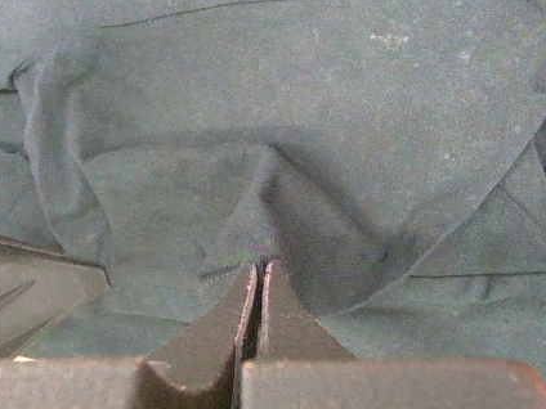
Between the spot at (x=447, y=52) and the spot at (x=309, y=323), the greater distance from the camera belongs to the spot at (x=447, y=52).
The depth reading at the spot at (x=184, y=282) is 22.1 cm.
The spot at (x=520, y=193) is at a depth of 18.9 cm.
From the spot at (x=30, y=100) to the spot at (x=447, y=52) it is 18.4 cm.
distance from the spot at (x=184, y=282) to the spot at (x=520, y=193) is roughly 14.2 cm
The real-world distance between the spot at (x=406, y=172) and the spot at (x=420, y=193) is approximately 1.0 cm.
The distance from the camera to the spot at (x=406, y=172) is 20.1 cm.
